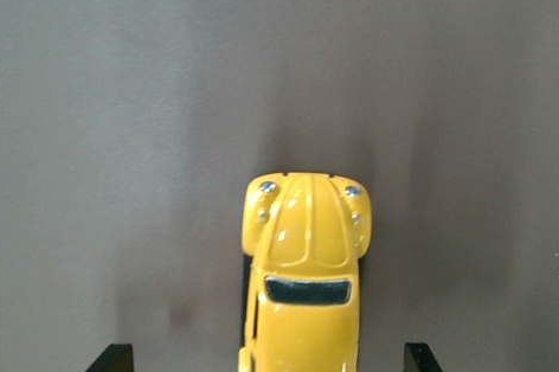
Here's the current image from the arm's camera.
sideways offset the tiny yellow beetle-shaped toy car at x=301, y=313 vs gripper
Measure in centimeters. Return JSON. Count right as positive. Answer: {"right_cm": 1.1}
